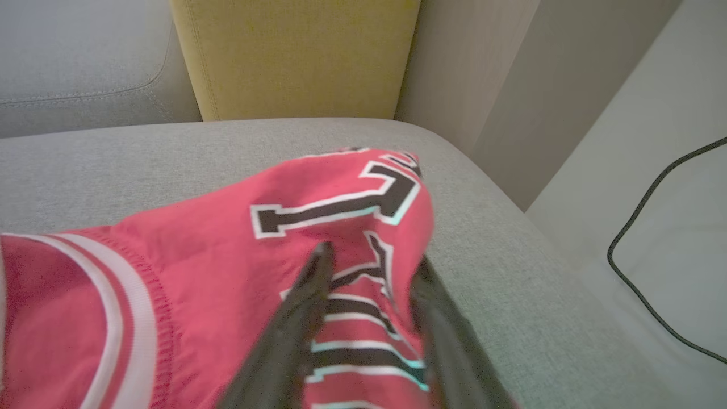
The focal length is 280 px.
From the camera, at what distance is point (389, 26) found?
0.357m

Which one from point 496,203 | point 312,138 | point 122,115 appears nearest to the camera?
point 496,203

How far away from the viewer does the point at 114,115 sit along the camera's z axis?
1.189ft

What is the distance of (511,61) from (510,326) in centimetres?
28.3

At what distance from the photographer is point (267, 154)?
24.7 centimetres

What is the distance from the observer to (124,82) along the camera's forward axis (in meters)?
0.371

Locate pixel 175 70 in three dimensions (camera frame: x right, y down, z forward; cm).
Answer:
(-29.4, -24.5, 42.9)

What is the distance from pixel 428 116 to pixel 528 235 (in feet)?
0.930

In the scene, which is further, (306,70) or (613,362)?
(306,70)

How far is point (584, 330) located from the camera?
0.553 ft

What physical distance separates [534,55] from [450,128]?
0.133 metres

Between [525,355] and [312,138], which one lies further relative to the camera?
[312,138]

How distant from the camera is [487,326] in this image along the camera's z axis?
0.528 feet

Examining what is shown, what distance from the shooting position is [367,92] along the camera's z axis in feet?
1.359

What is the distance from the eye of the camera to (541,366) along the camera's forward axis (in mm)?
150

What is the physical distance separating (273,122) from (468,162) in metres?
0.219

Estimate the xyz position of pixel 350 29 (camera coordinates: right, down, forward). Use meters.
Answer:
(-0.016, -0.245, 0.342)

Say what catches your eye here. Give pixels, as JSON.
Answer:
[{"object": "garment", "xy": [198, 256]}, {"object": "black cable", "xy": [610, 255]}]
